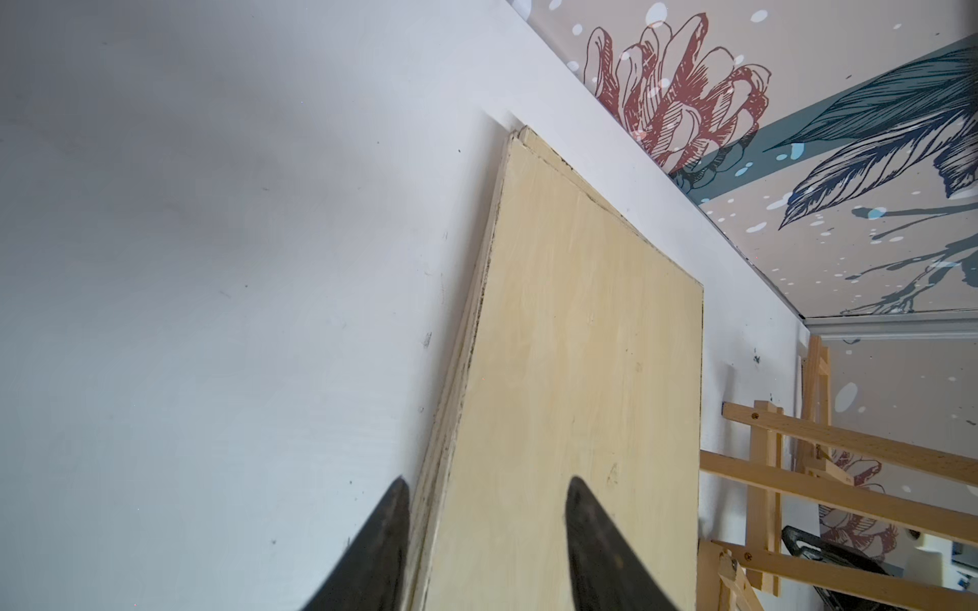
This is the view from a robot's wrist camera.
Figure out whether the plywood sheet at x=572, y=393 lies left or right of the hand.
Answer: right
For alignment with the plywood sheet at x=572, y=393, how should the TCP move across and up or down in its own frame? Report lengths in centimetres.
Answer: 6.1 cm to the right and 8.0 cm down
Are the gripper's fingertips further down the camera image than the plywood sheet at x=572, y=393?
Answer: yes
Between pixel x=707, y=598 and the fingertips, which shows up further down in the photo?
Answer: pixel x=707, y=598
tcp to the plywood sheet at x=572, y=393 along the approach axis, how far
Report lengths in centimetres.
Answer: approx. 12.9 cm
